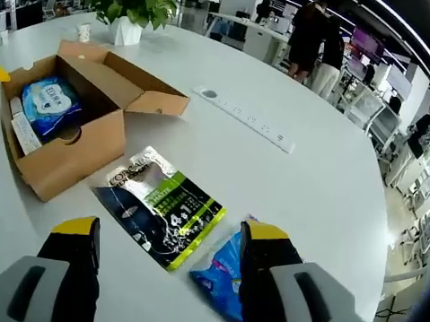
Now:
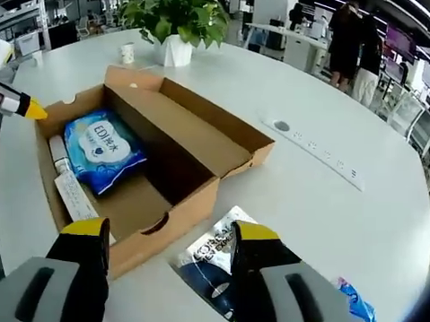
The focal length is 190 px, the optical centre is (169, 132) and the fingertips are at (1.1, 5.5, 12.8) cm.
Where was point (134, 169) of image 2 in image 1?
[71, 116]
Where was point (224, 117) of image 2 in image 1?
[145, 77]
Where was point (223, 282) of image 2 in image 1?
[133, 206]
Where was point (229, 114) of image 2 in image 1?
[148, 74]
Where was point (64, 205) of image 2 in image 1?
[16, 139]
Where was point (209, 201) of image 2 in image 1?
[119, 131]
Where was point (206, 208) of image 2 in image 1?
[118, 140]
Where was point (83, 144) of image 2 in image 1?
[35, 101]
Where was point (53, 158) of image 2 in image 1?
[12, 112]
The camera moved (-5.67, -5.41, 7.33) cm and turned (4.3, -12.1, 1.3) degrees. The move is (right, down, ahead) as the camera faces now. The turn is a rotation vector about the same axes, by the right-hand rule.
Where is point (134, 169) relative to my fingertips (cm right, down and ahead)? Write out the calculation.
Match in image 1: (71, 116)
Lens distortion: noticeable, but triangulation still works here
With the camera's turn undone = (71, 116) rotated by (-4.3, 12.1, -1.3) degrees = (118, 133)
Parallax in y = 133 - 169 = -36 px
Pixels from centre = 133 - 132 = 1 px
Depth = (focal length * move down - pixels from centre * move ahead) / parallax = (190 * (-5.41) - 1 * 7.33) / (-36) = (-1027.9 - 7.33) / (-36) = -1035.23 / (-36) = 28.8 cm
Right of the camera: about -5.5 cm
Down from the camera: about 5.8 cm
From the fingertips = (right, down, depth) - fingertips = (-5.5, 5.8, 28.8) - (1.1, 5.5, 12.8) = (-6.6, 0.3, 16.0) cm
Would the fingertips close on that exact spot? no
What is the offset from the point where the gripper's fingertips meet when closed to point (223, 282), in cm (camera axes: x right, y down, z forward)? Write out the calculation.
Match in image 1: (133, 206)
Lens distortion: too large to triangulate
Depth: about 15.6 cm
Right of the camera: about 6.1 cm
Down from the camera: about 16.8 cm
From the fingertips = (right, down, depth) - fingertips = (6.1, 16.8, 15.6) - (1.1, 5.5, 12.8) = (5.0, 11.3, 2.8) cm
Would the fingertips close on that exact spot? no
